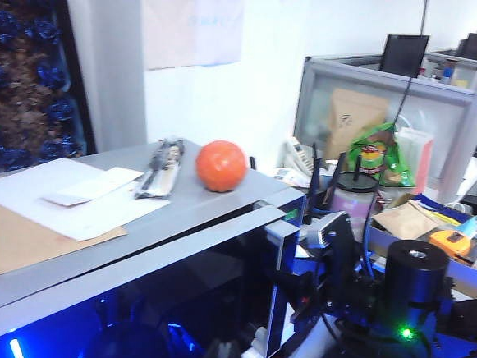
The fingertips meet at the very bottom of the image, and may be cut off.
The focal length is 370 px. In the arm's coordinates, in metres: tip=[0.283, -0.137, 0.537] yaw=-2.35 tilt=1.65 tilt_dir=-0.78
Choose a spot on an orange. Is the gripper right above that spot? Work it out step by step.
Orange: at (222, 165)
Going straight down, the gripper lands: below the image
Gap right in the image ≈ -0.043 m
Gap up in the image ≈ 0.419 m
Image right, in the arm's axes = (cos(yaw), sin(yaw)) = (cos(-2.35), sin(-2.35)) = (-0.703, -0.711)
Image up, in the arm's axes = (-sin(yaw), cos(yaw)) = (0.711, -0.703)
Move = gap right × image right + gap up × image up = -0.043 × (-0.703, -0.711) + 0.419 × (0.711, -0.703) = (0.328, -0.264) m
New position = tip + move = (0.283, -0.137) + (0.328, -0.264) = (0.611, -0.401) m
Distance to move = √(0.328² + (-0.264)²) = 0.421 m
Lined up (within 0.02 m)? 0.421 ≥ 0.02, so no
